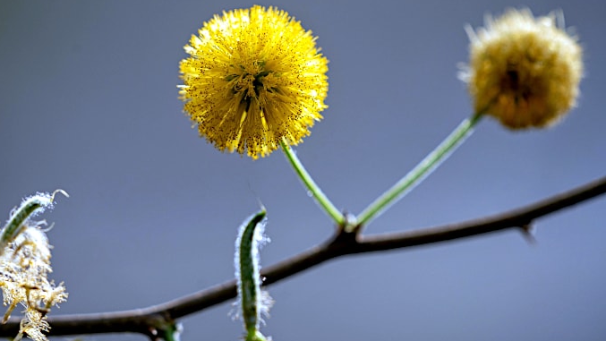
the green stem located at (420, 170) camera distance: 8.4 centimeters.
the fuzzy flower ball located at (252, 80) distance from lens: 8.2 centimeters.
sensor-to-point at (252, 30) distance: 8.2 centimeters.
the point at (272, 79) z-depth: 8.2 centimeters.
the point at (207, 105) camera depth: 8.3 centimeters.
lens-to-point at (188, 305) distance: 8.4 centimeters.
